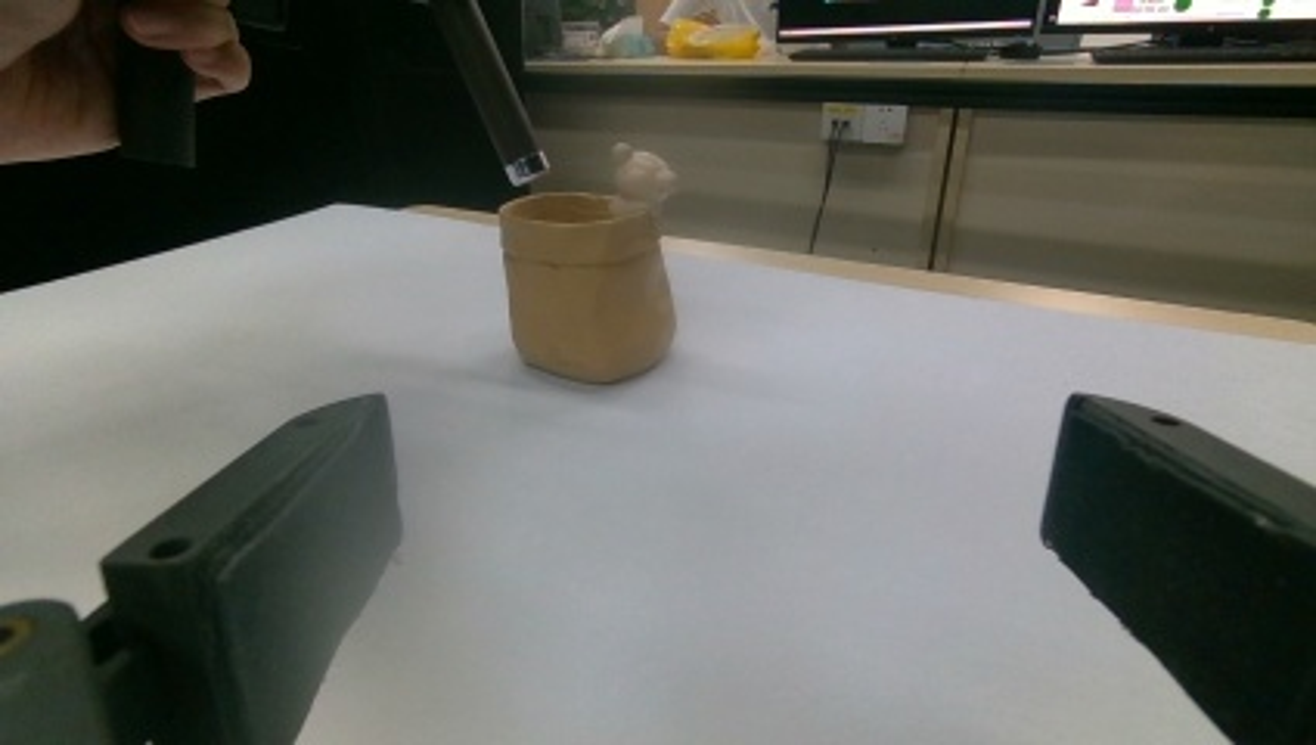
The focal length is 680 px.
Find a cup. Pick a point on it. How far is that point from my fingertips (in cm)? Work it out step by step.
Where the fingertips would meet: pixel (710, 411), depth ≈ 11.2 cm
Cup: pixel (591, 308), depth ≈ 30.9 cm
Forward = object depth - fingertip depth = 30.9 - 11.2 = 19.7 cm
Right of the fingertips ≈ -3.9 cm
Down from the fingertips ≈ -3.5 cm
Distance = √(forward² + right² + down²) = √(19.7² + (-3.9)² + (-3.5)²) = 20.4 cm
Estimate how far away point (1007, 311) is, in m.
0.395
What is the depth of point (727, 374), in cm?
33.4
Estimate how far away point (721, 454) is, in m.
0.273
